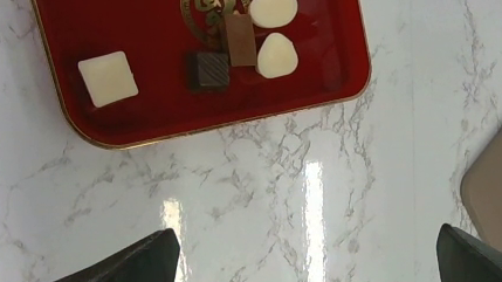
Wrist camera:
<question>Which lies nearer to the arm's fingertips, the red tray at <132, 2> or the white square at <109, 78>?</question>
<answer>the white square</answer>
<question>Is my end effector aligned on the chocolate at <236, 26> inside 30 mm? Write 1 for yes and 0 for no.</question>
<answer>0</answer>
<question>What is the forward (approach-axis) distance from the jaw tips to the chocolate at <236, 26>, in millimeters? A rough figure will do.</question>
<answer>204 mm</answer>
